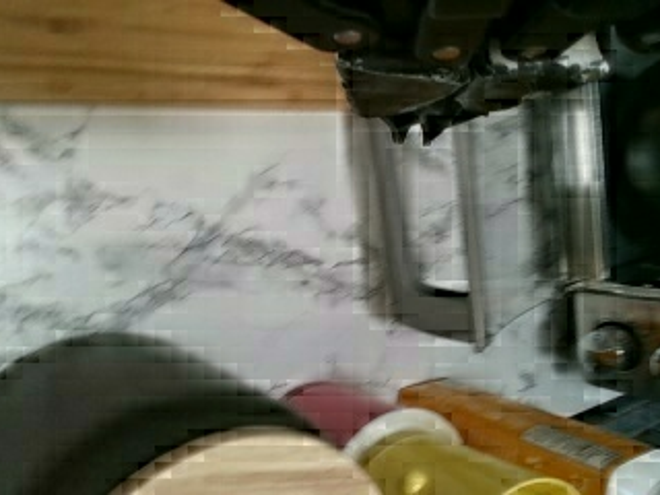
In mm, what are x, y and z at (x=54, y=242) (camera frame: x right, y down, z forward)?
(-141, -3, 321)

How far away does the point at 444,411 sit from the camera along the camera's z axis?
1.394 ft

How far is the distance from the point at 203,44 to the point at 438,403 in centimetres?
27.4

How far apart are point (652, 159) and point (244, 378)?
1.087 feet

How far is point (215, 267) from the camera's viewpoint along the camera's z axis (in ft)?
1.223

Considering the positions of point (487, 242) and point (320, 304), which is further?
point (487, 242)

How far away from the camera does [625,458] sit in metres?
0.338

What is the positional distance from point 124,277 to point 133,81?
0.341 ft

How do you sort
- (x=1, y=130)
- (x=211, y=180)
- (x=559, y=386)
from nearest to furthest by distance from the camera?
(x=1, y=130) → (x=211, y=180) → (x=559, y=386)

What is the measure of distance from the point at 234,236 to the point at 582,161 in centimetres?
28.4

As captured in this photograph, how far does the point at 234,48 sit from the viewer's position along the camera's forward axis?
351 millimetres

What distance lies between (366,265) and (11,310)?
0.222m

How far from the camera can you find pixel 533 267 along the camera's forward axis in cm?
53.3

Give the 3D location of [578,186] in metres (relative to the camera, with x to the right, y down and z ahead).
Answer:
(0.192, -0.047, 0.501)

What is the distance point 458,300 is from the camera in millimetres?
387

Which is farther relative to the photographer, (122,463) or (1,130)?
(1,130)

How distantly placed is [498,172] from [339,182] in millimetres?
153

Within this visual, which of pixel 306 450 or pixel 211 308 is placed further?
pixel 211 308

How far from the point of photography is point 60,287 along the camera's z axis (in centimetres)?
32.4

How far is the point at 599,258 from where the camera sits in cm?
50.2

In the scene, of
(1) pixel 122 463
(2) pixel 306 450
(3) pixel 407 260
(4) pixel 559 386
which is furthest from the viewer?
(4) pixel 559 386

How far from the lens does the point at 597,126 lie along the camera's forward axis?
1.617ft

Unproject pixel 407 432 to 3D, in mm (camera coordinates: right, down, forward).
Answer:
(41, 99, 345)
